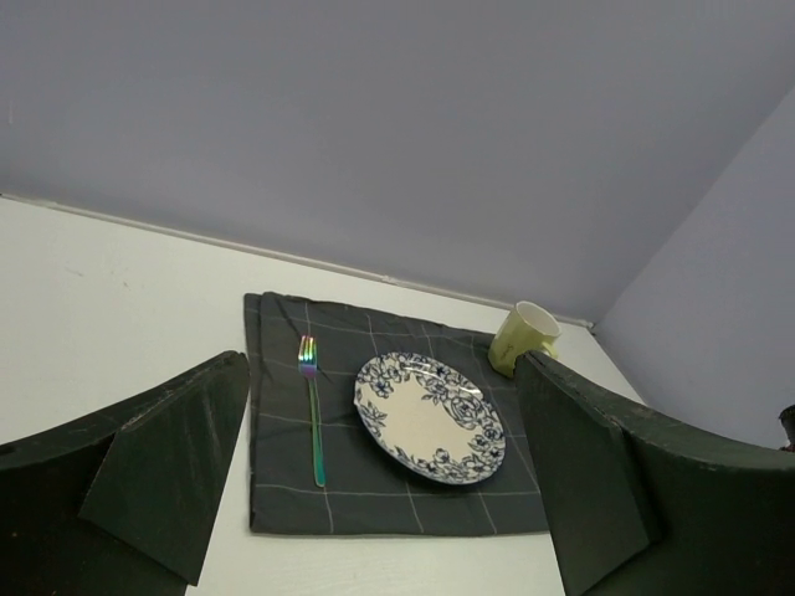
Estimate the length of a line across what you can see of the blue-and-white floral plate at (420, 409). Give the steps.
Real span ≈ 21.1 cm
Edges: (361, 371), (499, 464)
Apparent span = sqrt((499 - 361)^2 + (464 - 371)^2) = 166 px
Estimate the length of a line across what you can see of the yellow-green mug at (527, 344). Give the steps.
Real span ≈ 12.2 cm
Edges: (508, 375), (547, 312)
Apparent span = sqrt((547 - 508)^2 + (375 - 312)^2) = 74 px
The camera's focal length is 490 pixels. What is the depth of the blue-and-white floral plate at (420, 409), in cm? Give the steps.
Distance = focal length * real span / apparent span = 490 * 21.1 / 166 = 62.3 cm
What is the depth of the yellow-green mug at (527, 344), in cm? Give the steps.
Distance = focal length * real span / apparent span = 490 * 12.2 / 74 = 80.8 cm
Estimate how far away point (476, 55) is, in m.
0.700
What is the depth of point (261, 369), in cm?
58.6
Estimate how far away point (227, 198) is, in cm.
74.6
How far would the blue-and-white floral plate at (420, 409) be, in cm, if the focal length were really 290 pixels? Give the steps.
Distance = focal length * real span / apparent span = 290 * 21.1 / 166 = 36.9 cm
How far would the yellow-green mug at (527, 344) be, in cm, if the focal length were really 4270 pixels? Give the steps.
Distance = focal length * real span / apparent span = 4270 * 12.2 / 74 = 704.0 cm
